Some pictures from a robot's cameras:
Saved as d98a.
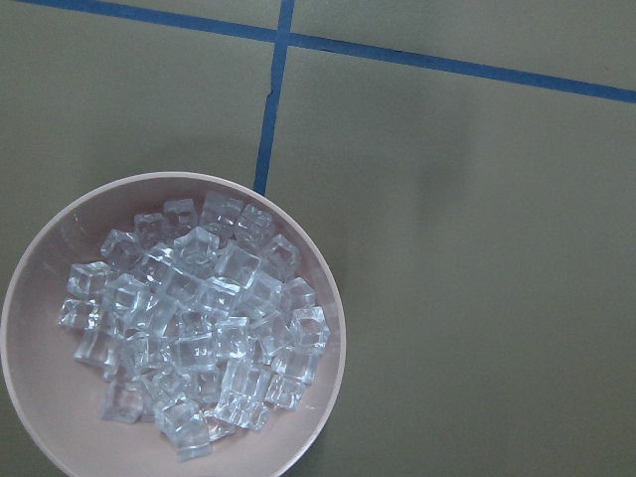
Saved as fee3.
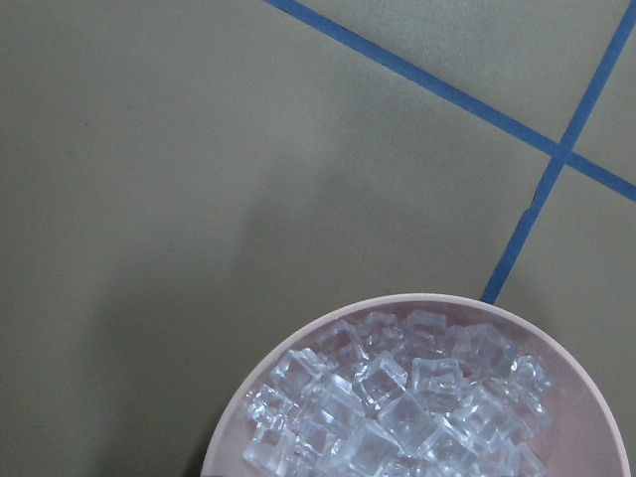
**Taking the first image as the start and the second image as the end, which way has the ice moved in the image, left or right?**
right

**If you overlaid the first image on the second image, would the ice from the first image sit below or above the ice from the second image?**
above

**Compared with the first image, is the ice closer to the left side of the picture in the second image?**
no

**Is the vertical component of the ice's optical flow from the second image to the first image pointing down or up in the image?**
up

